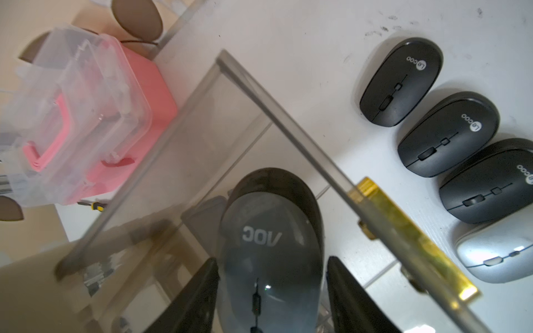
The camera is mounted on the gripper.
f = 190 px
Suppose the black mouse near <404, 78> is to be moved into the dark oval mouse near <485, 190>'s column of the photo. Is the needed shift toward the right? Yes
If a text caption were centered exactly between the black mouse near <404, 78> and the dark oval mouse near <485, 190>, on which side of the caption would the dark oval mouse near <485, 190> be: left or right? Right
